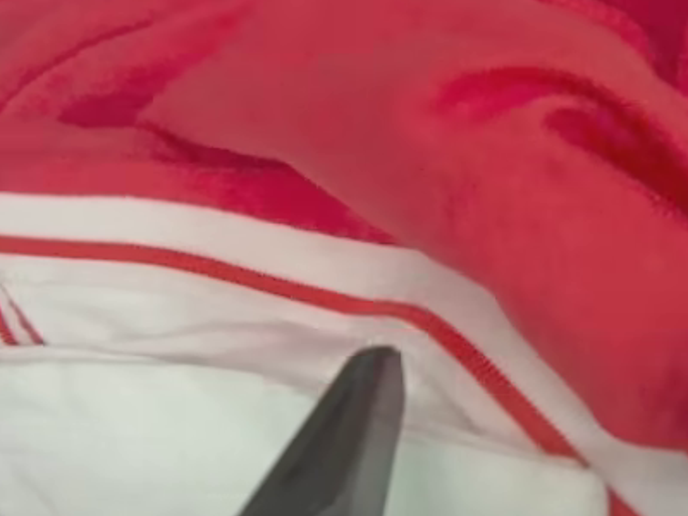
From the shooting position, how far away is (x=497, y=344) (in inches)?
5.13

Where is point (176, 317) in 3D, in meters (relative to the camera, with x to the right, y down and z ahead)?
(-0.029, 0.011, 0.158)

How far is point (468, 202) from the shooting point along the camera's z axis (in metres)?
0.12

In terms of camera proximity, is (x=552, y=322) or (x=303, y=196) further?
(x=303, y=196)

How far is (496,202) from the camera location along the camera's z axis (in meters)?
0.12

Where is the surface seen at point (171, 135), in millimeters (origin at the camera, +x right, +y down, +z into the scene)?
(-31, -23, 170)

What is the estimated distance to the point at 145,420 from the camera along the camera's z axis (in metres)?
0.14

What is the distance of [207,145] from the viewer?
6.45 inches

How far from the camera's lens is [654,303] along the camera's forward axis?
0.357ft

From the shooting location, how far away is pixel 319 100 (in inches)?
5.61

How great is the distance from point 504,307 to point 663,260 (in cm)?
2.4

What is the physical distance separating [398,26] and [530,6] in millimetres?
23

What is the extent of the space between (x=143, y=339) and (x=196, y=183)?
3.0 cm

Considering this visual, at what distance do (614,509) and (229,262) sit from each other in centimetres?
8.2

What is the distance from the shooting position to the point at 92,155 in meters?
0.17

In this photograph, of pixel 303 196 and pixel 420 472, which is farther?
pixel 303 196
